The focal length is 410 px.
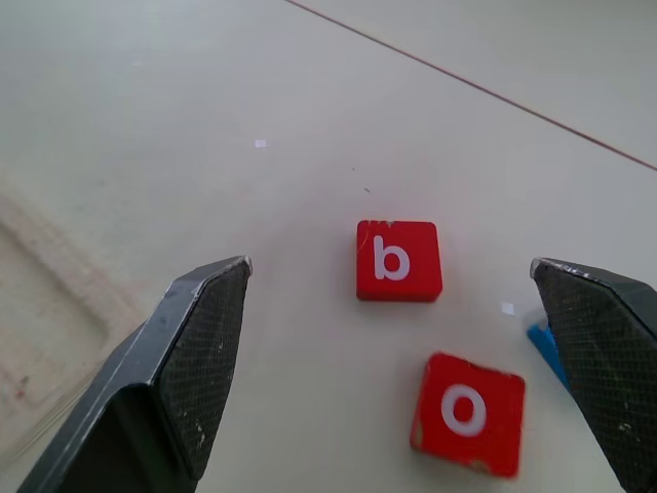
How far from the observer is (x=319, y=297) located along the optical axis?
0.475 ft

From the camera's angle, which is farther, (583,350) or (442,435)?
(442,435)

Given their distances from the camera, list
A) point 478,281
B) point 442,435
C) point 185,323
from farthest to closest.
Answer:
point 478,281 → point 442,435 → point 185,323

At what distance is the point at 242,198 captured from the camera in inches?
6.55

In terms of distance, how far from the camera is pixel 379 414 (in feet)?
0.409

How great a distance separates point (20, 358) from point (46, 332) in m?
0.011

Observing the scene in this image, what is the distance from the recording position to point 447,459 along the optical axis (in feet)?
0.367

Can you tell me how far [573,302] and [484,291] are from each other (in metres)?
0.064

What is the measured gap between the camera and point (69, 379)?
130 mm

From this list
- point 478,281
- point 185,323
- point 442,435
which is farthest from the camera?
point 478,281

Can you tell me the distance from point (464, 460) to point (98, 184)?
0.553ft

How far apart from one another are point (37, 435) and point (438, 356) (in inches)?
4.96

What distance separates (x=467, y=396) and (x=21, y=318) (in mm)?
149

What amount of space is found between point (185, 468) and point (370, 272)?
0.294ft

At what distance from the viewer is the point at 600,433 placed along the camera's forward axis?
0.073 m

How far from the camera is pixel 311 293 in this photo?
5.71 inches

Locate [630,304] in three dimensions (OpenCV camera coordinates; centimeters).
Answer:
(5.3, 1.0, 6.9)

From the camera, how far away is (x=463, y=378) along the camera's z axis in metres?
0.120

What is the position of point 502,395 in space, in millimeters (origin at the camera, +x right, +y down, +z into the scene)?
(52, 44, 117)

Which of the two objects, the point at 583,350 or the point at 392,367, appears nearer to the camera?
the point at 583,350

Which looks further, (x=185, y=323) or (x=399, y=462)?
(x=399, y=462)

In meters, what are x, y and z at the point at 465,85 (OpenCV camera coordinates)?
(0.071, -0.080, 0.202)

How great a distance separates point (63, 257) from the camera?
0.494 feet
